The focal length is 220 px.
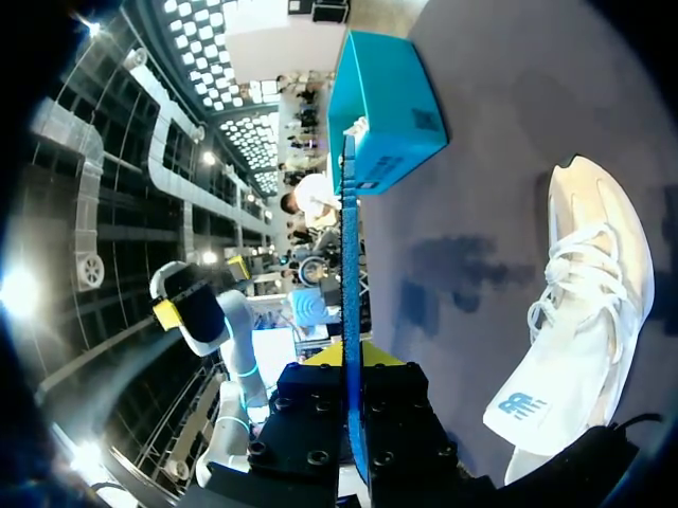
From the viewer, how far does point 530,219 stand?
0.194 meters

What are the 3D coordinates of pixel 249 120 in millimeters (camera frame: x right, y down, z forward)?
(-3504, -4705, 5805)

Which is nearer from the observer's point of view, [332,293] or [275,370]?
[275,370]

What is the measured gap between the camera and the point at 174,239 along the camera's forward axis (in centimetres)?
493.3

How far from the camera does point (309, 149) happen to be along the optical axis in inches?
255.14

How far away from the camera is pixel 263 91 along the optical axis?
15.987 feet

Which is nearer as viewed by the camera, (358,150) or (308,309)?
(358,150)

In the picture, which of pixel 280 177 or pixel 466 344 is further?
pixel 280 177

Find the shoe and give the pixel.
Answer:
(583, 297)

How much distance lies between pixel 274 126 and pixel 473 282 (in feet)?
26.065

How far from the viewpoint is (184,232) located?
5.315 m

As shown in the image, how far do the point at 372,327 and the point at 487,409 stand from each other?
0.848 m

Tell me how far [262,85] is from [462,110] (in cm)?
708.8

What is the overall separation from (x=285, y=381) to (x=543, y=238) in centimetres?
26.5

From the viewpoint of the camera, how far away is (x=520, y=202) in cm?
20.4

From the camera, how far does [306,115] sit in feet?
19.182

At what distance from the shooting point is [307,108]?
5677 mm

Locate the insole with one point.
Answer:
(350, 266)

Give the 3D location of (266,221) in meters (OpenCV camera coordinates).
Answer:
(-3.188, -1.402, 7.614)
